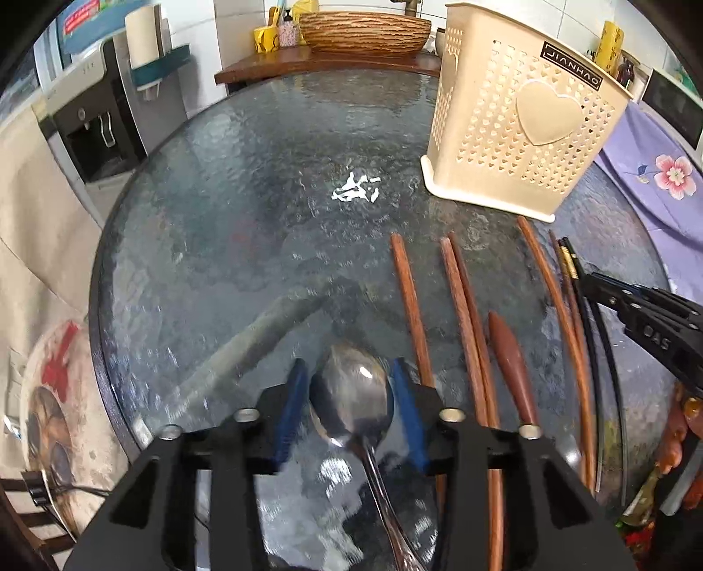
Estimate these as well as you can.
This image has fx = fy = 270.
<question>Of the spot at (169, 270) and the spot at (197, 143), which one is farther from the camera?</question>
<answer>The spot at (197, 143)</answer>
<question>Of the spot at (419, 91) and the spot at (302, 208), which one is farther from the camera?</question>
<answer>The spot at (419, 91)</answer>
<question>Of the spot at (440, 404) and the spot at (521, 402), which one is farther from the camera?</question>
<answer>The spot at (521, 402)</answer>
